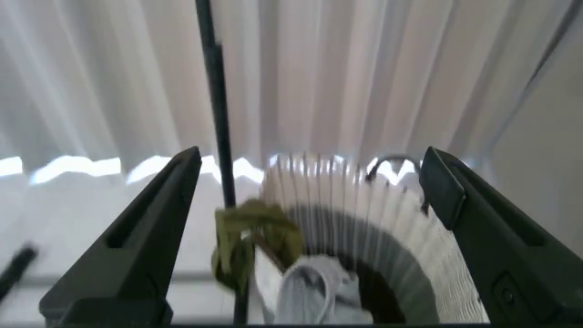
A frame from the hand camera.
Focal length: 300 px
Measured from the camera, pixel x=523, y=69 is 109.5 centimeters away.
Measured from the camera, pixel x=192, y=237 is 105.2 centimeters away.
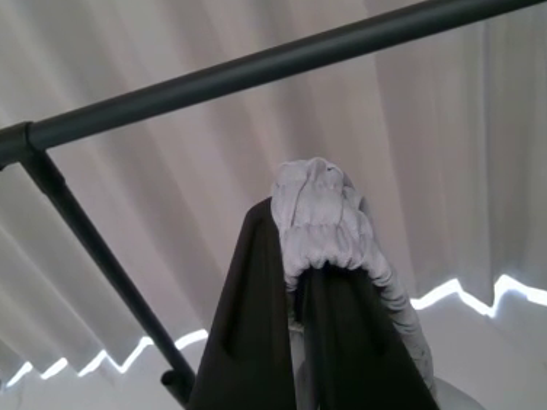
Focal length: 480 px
Measured from the camera, pixel x=441, y=138 is 112.1 centimeters away.
Measured from the camera, pixel x=213, y=127 is 109.8 centimeters away.
